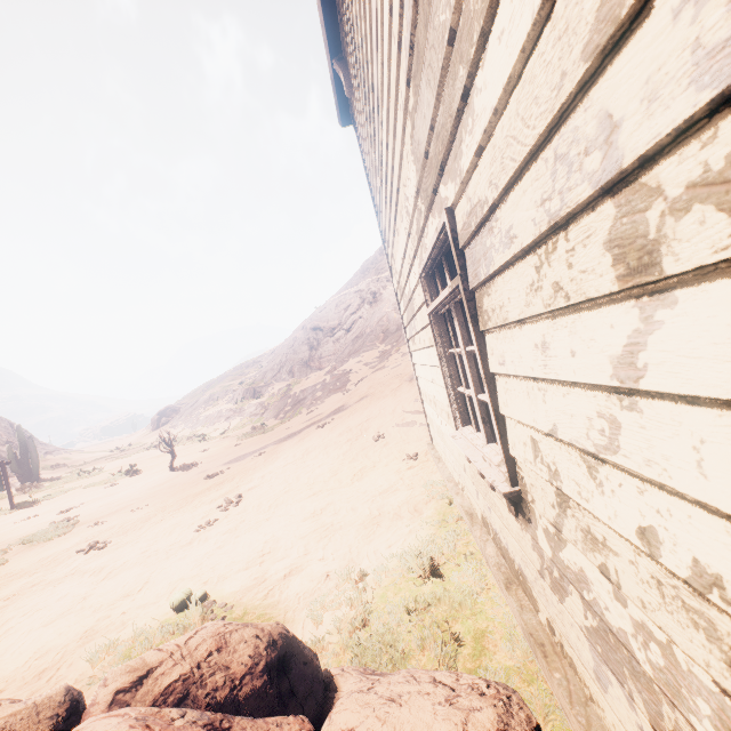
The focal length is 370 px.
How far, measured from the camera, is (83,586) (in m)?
6.62

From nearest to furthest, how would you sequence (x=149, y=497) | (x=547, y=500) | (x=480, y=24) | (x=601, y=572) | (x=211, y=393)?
(x=480, y=24) → (x=601, y=572) → (x=547, y=500) → (x=149, y=497) → (x=211, y=393)

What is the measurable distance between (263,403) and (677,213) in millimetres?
29895

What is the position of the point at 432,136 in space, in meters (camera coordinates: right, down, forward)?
(0.35, -1.20, 1.92)

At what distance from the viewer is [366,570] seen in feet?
15.8

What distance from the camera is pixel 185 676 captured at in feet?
5.89

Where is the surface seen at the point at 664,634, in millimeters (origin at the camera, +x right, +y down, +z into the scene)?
(743, 669, 910)

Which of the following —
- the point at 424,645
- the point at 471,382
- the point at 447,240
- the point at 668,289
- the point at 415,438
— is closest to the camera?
the point at 668,289

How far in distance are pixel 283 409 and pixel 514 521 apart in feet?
80.1

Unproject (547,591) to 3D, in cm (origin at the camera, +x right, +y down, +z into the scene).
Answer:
(92, 114, 184)

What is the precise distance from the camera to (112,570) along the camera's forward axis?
700 cm

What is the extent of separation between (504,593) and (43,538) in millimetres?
12629

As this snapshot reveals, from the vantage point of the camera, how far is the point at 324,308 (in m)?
37.7

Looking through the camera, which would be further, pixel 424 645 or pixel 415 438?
pixel 415 438

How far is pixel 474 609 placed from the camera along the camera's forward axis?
372cm

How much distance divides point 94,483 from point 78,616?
15.2 metres

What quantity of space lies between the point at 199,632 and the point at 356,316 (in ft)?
104

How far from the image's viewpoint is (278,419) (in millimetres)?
24531

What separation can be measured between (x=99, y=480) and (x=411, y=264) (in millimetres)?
22104

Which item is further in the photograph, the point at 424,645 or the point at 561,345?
the point at 424,645

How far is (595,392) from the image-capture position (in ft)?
3.23

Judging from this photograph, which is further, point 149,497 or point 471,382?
point 149,497

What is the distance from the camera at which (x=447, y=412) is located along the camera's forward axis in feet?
12.6
